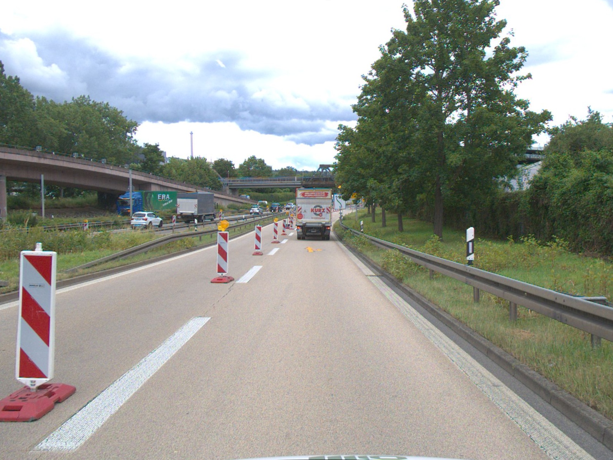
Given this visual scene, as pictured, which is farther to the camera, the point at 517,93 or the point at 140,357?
the point at 517,93

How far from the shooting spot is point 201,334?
28.9 ft

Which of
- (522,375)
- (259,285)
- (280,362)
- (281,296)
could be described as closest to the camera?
(522,375)

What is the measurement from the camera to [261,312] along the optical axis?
432 inches

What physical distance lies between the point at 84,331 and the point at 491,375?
5.70 m

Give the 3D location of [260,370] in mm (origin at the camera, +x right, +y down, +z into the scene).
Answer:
(-487, 1432, 6628)

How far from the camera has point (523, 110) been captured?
29.2 meters

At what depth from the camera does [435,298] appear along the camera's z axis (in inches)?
453

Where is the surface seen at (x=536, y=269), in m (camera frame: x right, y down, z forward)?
(5.57, 0.90, 14.80)

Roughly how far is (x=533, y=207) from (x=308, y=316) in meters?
19.9

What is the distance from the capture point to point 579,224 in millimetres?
22152

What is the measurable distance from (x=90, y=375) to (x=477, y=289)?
6680mm

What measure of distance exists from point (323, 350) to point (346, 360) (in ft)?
2.14

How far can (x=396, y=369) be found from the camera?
668cm

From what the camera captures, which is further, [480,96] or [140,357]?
[480,96]

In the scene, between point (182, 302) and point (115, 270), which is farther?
point (115, 270)

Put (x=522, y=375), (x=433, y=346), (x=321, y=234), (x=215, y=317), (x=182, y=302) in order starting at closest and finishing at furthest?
(x=522, y=375), (x=433, y=346), (x=215, y=317), (x=182, y=302), (x=321, y=234)

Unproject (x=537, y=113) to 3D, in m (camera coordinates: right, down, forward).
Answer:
(10.39, -5.00, 27.47)

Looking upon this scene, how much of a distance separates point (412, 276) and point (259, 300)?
184 inches

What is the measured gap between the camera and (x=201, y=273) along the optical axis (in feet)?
61.8

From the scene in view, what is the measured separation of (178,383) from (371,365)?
84.7 inches

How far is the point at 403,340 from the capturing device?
8.40m

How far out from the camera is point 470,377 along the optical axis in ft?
20.9
